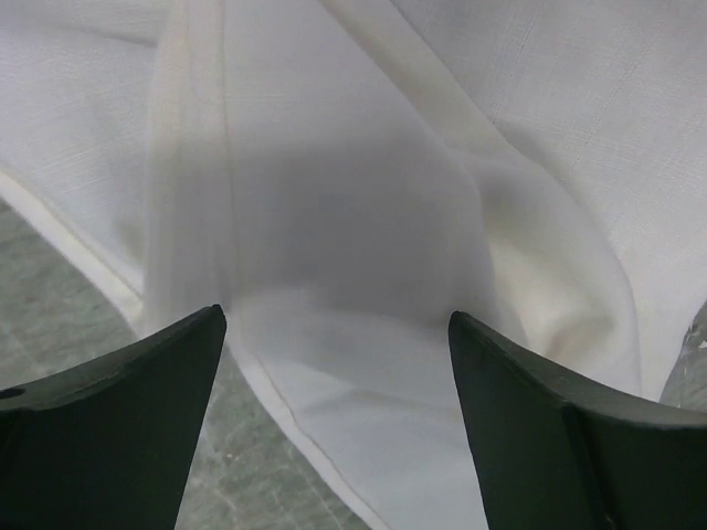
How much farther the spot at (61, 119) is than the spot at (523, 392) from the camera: 6.1 centimetres.
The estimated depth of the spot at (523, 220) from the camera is 15.5 centimetres.
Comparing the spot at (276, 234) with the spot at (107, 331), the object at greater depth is the spot at (107, 331).
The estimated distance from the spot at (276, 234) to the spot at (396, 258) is 4.3 centimetres.
